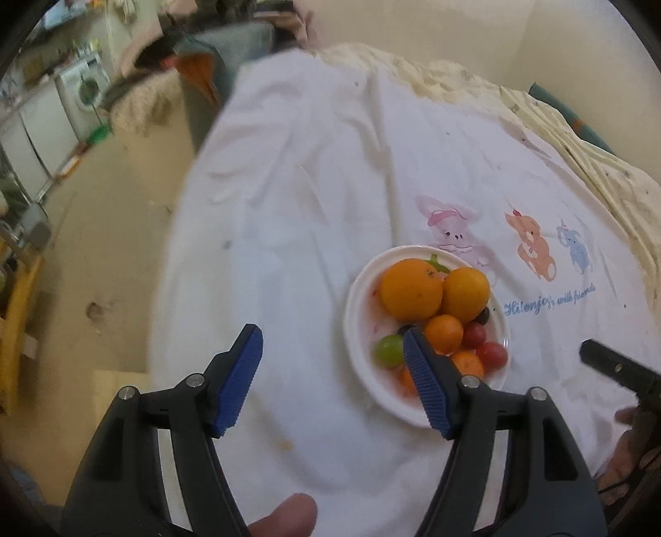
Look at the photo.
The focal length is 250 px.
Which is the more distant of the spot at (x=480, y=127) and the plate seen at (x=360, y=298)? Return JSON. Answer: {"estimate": "spot at (x=480, y=127)"}
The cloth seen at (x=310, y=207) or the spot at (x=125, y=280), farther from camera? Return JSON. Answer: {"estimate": "spot at (x=125, y=280)"}
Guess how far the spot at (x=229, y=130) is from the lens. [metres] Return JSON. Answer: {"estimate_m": 0.289}
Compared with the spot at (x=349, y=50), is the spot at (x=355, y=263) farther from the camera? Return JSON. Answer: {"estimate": false}
